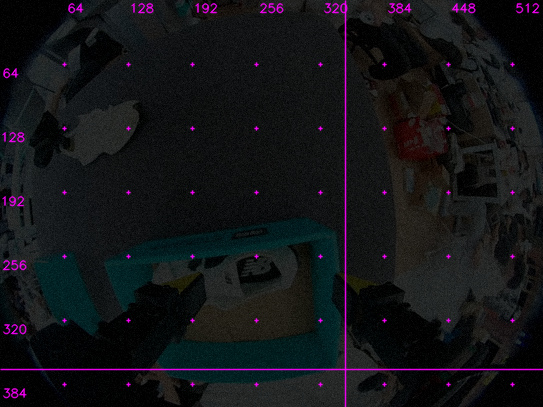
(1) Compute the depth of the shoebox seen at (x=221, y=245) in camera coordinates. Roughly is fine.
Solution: 23 cm
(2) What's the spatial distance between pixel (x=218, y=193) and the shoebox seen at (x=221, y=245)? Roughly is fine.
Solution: 14 cm
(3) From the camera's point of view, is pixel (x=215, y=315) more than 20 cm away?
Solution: yes
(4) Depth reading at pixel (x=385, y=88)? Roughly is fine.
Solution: 106 cm
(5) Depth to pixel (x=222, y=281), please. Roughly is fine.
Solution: 24 cm
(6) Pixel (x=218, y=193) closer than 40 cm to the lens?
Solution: yes
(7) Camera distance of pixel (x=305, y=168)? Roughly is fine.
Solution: 34 cm
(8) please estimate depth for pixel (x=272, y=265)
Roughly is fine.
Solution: 30 cm
